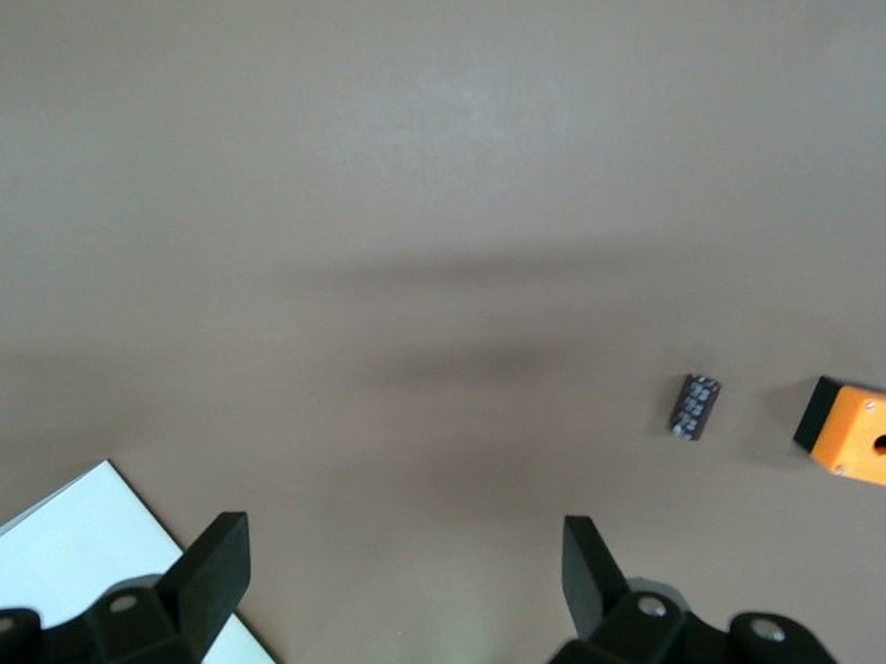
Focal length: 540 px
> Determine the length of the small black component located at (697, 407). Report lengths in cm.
6.7
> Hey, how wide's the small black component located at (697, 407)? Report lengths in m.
0.033
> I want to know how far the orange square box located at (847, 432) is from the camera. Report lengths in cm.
49.1
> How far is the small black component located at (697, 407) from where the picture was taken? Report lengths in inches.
20.7
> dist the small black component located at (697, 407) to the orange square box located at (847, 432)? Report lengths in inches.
5.1
